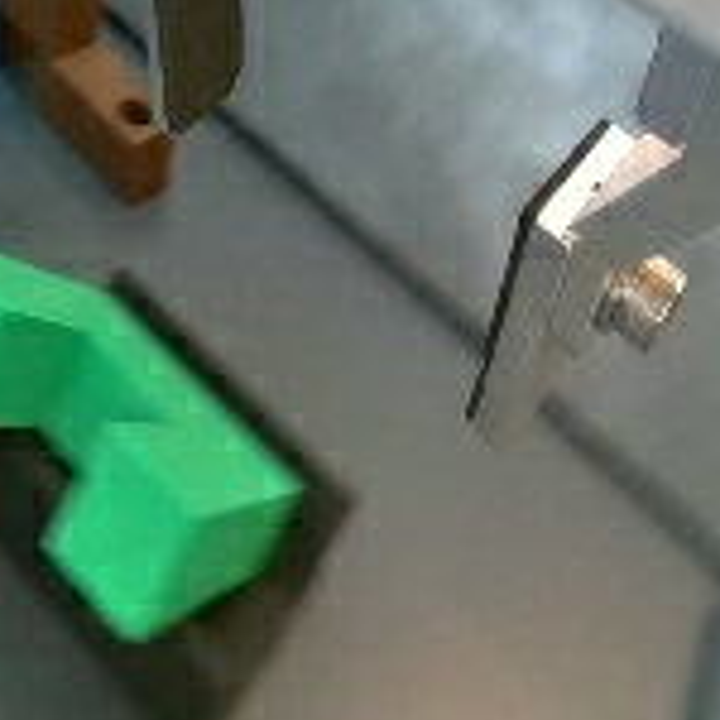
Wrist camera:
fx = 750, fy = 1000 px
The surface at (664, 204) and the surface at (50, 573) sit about 212 millimeters from each other.
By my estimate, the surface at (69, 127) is 376 millimeters from the camera.
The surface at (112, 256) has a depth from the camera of 351 millimeters.
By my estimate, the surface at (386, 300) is 406 millimeters from the camera.
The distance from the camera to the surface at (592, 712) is 311 millimeters.
